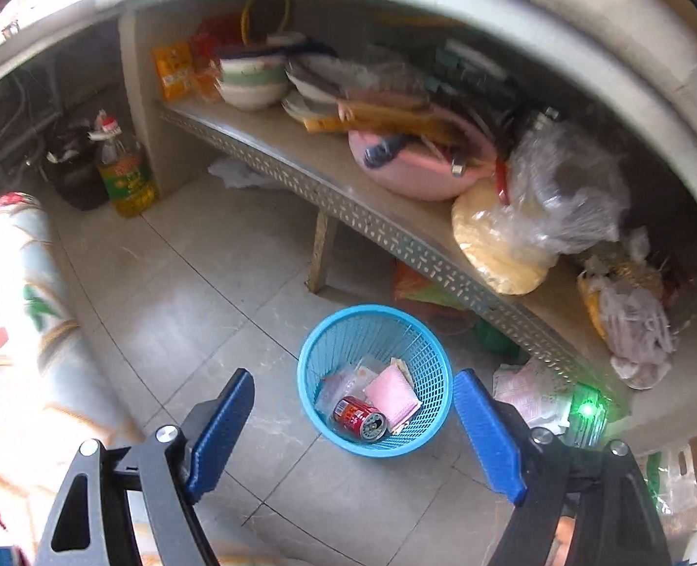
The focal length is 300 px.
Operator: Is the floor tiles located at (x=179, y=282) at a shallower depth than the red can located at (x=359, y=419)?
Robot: no
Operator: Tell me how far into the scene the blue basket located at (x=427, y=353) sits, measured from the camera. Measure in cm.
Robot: 47.1
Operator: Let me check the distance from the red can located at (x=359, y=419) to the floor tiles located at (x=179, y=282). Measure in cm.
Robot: 53.7
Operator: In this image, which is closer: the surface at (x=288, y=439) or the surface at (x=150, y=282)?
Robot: surface at (x=288, y=439)
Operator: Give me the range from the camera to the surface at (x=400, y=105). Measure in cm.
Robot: 42.3
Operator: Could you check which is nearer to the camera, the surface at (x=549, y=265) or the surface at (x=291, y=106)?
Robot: surface at (x=549, y=265)
